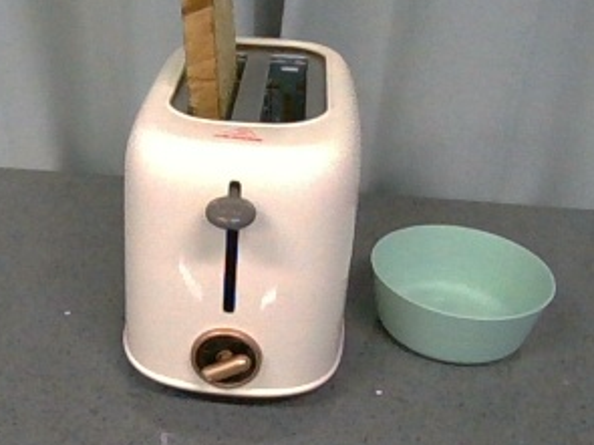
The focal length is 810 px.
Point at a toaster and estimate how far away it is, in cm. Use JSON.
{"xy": [242, 200], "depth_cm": 38.6}
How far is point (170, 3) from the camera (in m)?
0.65
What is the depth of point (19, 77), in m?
0.71
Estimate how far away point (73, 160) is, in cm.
76.5
